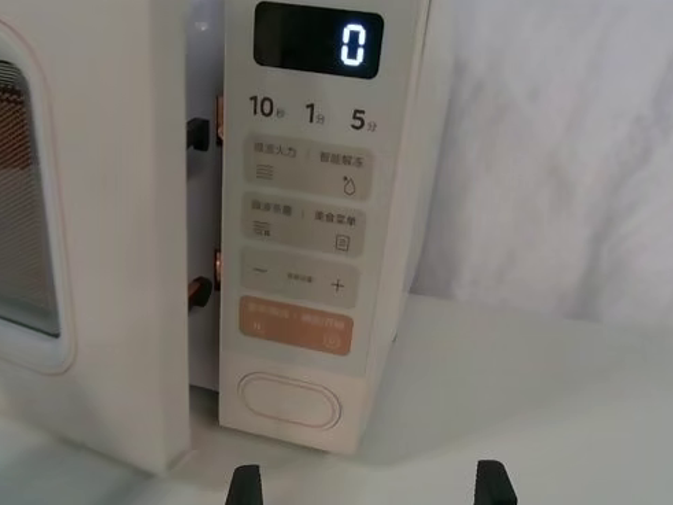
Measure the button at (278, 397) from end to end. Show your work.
True size ~ 5.7 cm
Opposite edges: (239, 389), (340, 412)
Size in the image = sqrt((340 - 239)**2 + (412 - 389)**2) = 104 px
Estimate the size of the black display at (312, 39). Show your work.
True size ~ 5.2 cm
Opposite edges: (254, 33), (379, 47)
Size in the image = sqrt((379 - 254)**2 + (47 - 33)**2) = 126 px
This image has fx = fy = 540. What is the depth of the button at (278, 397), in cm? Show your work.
Distance = focal length * true size / size in the image = 540 * 5.7 / 104 = 29.6 cm
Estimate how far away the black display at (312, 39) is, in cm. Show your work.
Distance = focal length * true size / size in the image = 540 * 5.2 / 126 = 22.3 cm
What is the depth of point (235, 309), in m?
0.274
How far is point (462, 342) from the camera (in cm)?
46.9
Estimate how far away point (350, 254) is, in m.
0.249
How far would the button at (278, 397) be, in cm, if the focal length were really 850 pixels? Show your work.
Distance = focal length * true size / size in the image = 850 * 5.7 / 104 = 46.6 cm
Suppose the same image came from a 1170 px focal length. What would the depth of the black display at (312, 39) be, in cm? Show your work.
Distance = focal length * true size / size in the image = 1170 * 5.2 / 126 = 48.3 cm
